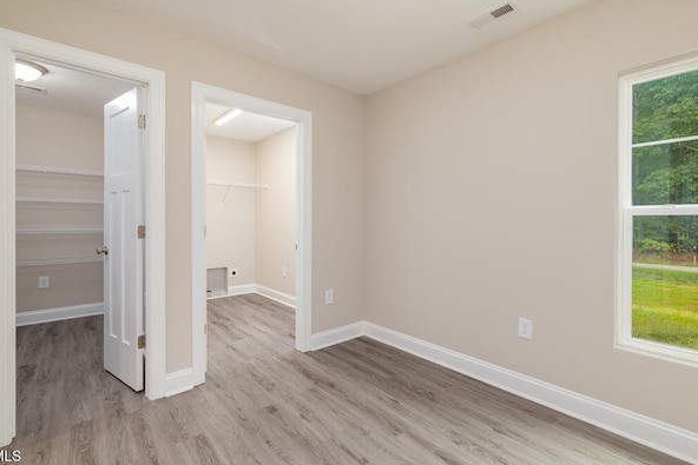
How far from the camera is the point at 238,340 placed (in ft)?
11.2

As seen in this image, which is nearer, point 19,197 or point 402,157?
point 402,157

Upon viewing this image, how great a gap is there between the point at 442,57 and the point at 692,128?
166 centimetres

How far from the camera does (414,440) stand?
190cm

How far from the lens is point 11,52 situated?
1.84 m

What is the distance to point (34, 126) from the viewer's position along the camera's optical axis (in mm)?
4107

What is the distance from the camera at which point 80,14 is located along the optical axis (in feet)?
6.66

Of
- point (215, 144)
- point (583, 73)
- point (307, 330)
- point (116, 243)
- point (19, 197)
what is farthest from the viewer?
point (215, 144)

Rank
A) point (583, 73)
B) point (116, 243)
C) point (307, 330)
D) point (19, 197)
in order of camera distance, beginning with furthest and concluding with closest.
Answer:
point (19, 197), point (307, 330), point (116, 243), point (583, 73)

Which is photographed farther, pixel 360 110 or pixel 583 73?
pixel 360 110

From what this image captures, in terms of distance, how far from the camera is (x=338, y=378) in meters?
2.64

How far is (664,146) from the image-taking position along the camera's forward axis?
183cm

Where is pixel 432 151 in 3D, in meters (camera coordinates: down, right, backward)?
(-0.72, 0.73, -2.93)

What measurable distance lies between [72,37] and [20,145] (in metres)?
3.01

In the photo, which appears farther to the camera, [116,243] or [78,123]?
[78,123]

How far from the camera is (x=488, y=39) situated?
94.1 inches

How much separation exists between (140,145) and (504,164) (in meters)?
2.58

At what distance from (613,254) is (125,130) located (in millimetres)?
3339

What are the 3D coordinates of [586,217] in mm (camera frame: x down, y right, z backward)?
(-95, 1462, -2028)

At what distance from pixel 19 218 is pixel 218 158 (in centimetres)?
242

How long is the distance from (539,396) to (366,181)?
7.87 feet

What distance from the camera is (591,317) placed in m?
2.02

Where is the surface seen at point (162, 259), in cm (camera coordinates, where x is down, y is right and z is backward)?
(18, -127, -233)
